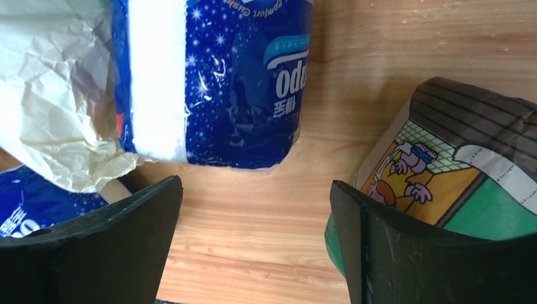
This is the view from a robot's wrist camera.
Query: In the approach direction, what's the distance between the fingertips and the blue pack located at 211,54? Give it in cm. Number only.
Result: 1.7
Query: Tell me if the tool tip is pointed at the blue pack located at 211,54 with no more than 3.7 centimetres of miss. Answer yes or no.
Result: no
